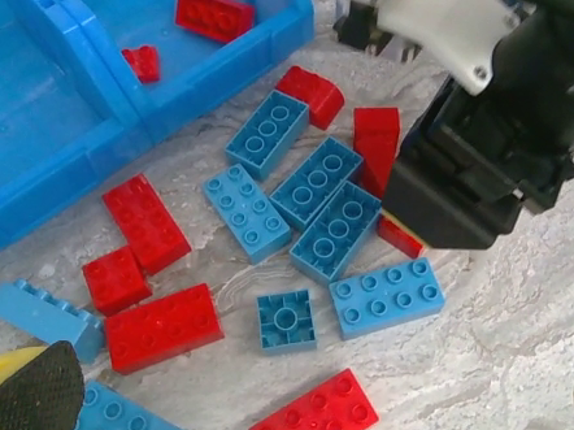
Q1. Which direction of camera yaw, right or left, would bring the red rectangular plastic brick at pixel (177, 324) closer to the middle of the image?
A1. left

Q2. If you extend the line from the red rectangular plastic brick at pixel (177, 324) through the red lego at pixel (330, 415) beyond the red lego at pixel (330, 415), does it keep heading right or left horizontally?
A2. right

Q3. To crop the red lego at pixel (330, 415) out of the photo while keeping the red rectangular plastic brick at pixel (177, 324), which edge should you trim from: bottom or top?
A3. bottom

